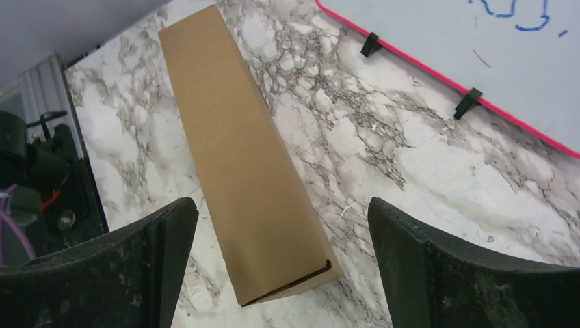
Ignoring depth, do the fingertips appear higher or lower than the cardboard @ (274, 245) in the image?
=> higher
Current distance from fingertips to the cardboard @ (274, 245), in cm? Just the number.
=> 5.0
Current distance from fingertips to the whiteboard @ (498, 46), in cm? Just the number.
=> 32.2
